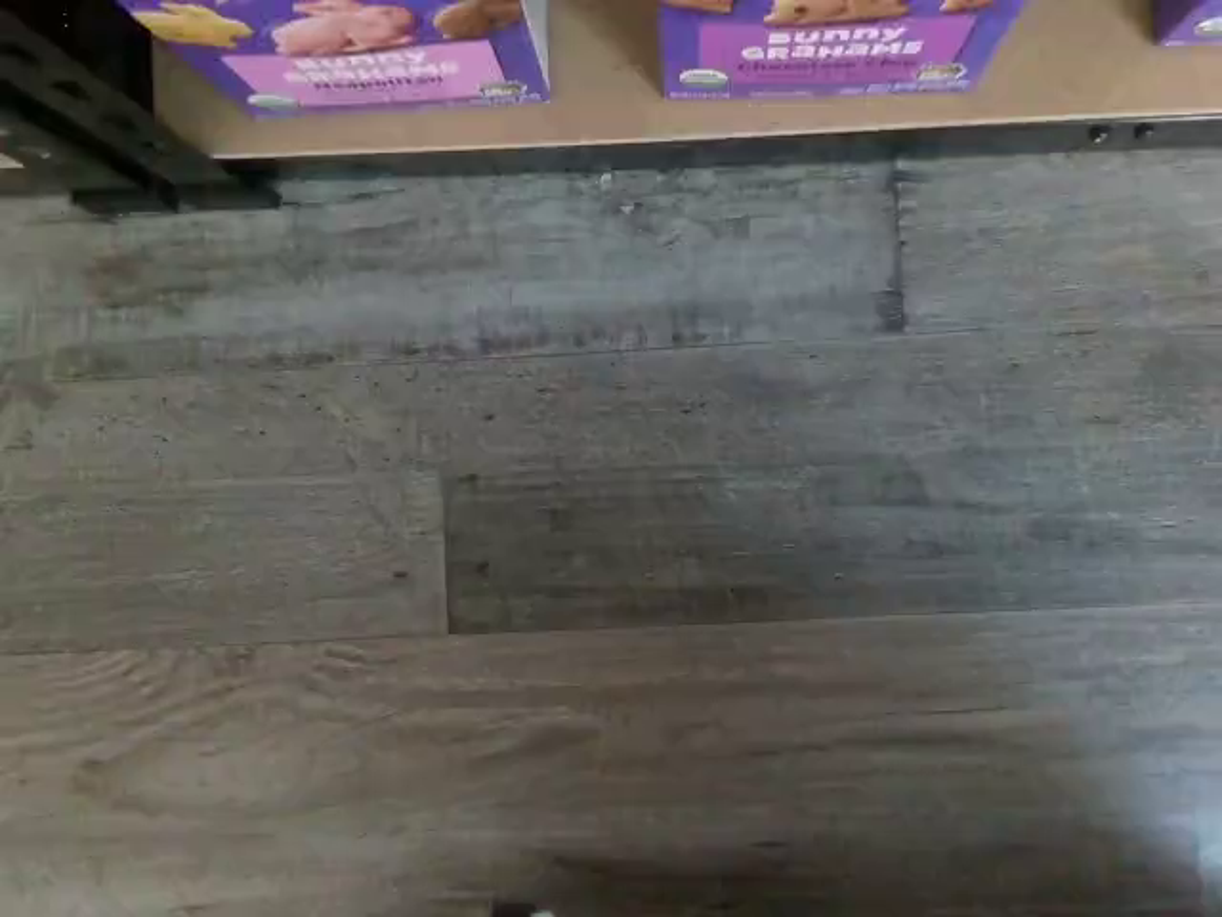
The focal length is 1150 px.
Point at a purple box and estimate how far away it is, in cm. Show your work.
Pixel: (728, 48)
Edge pixels: (663, 49), (995, 49)
Size in pixels = 995 - 663 = 332 px
True size ≈ 13.6 cm
Distance = focal length * true size / size in pixels = 1150 * 13.6 / 332 = 47.1 cm
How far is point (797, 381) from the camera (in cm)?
58.6
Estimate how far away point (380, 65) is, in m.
0.466
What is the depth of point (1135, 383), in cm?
57.7
